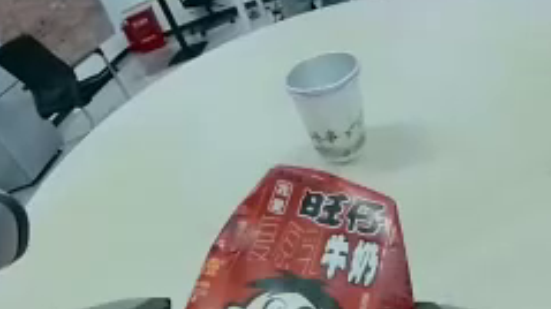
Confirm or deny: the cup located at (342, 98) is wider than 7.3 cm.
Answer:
no
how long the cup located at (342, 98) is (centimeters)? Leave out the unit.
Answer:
10.3
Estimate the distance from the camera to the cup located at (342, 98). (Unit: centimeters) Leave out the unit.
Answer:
29.3
